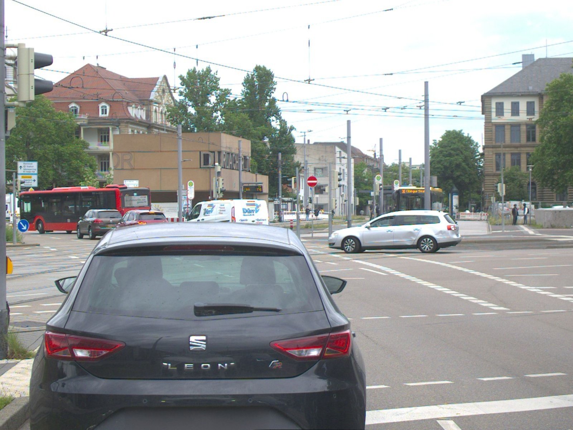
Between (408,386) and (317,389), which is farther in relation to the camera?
(408,386)

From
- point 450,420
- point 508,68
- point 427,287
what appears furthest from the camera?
point 508,68

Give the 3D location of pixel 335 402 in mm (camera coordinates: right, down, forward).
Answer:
(225, 869, 5720)

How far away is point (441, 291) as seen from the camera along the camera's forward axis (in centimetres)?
2380

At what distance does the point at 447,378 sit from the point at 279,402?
6118 millimetres

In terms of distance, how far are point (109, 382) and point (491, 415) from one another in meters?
4.43

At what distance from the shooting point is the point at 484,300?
22.0 metres

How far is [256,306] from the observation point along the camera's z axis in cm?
575

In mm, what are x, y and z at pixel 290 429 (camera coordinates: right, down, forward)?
(21, 996, 5745)

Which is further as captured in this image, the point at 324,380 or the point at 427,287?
the point at 427,287

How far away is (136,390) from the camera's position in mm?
5663

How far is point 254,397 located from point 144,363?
54 centimetres

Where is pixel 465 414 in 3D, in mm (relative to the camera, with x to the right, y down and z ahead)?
(1360, 1513, 9391)

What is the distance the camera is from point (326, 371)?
18.9ft

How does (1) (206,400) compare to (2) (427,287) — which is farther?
(2) (427,287)

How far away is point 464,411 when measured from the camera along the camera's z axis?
9.56 meters

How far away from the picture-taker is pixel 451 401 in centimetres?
1009

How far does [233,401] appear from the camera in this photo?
565cm

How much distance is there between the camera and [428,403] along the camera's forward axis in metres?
9.97

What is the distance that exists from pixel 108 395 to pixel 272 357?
30.6 inches

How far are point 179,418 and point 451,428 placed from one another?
363 centimetres

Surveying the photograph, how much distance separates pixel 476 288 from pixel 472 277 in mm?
3384

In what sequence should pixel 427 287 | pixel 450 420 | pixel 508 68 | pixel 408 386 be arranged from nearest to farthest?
pixel 450 420 → pixel 408 386 → pixel 427 287 → pixel 508 68
